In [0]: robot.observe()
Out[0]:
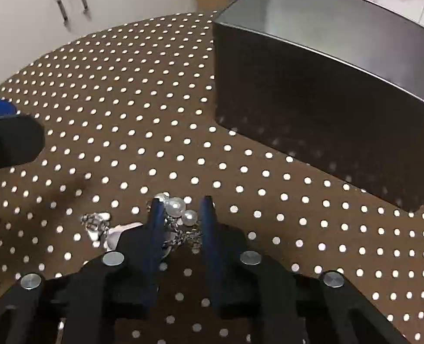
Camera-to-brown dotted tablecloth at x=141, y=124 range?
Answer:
Approx. 16.2 cm.
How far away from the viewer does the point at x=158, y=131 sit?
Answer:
Approx. 15.9 cm.
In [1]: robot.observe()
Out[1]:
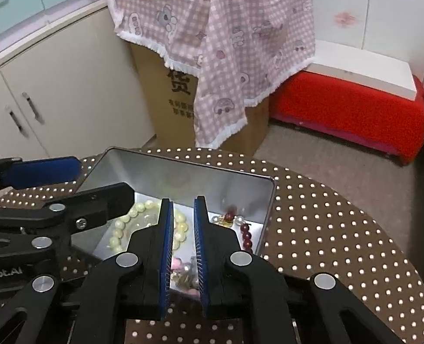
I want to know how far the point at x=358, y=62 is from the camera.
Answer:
Approx. 102.8 cm.
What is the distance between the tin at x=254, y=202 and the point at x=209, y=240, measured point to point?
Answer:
Approx. 12.1 cm.
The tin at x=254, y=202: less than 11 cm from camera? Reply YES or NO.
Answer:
NO.
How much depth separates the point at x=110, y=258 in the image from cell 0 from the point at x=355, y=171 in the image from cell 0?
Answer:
Approx. 5.4 cm.
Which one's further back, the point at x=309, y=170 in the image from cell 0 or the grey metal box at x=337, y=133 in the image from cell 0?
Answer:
The point at x=309, y=170 in the image from cell 0.
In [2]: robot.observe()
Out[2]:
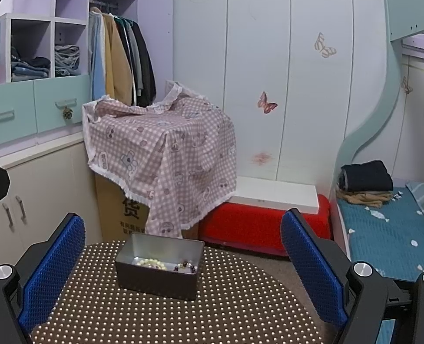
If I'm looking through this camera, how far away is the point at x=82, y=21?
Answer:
Approx. 110.3 cm.
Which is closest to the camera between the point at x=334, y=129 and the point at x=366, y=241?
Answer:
The point at x=366, y=241.
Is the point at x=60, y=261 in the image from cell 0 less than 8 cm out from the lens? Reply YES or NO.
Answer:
NO.
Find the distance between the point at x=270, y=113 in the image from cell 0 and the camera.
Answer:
Approx. 13.1 cm.
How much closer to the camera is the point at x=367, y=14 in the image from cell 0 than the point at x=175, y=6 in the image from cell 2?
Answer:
140.3 cm.
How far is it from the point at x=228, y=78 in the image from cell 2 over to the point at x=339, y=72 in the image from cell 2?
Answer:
Approx. 71.6 cm.
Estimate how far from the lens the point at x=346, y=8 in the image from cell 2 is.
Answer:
Approx. 125.6 cm.
